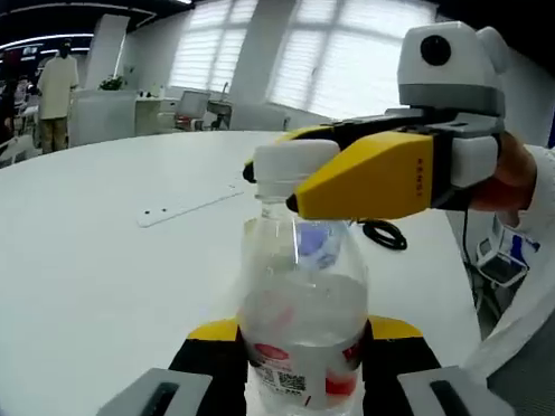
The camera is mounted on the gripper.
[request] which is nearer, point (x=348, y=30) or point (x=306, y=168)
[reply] Point (x=306, y=168).
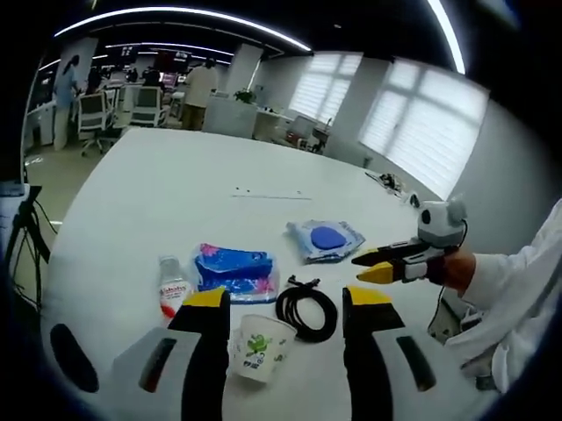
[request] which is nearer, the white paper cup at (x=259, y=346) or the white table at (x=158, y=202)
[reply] The white paper cup.
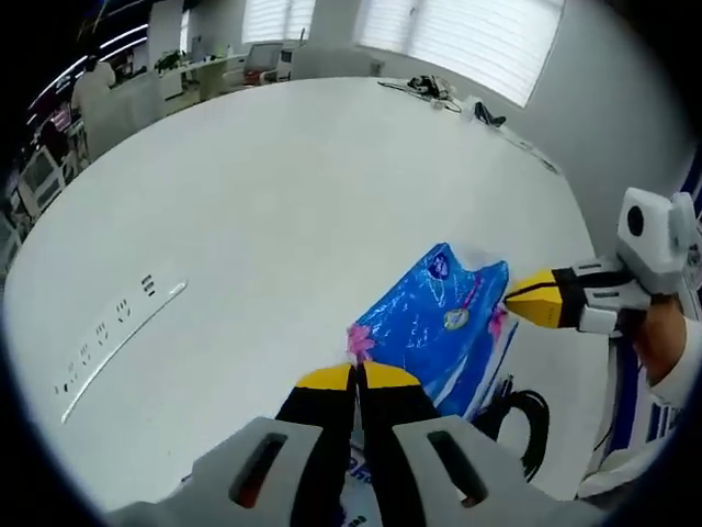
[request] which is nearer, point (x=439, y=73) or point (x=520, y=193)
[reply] Point (x=520, y=193).
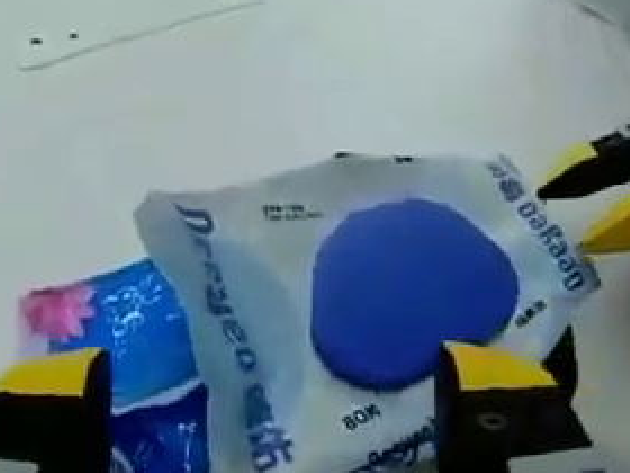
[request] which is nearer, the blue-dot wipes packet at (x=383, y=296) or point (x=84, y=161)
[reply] The blue-dot wipes packet at (x=383, y=296).
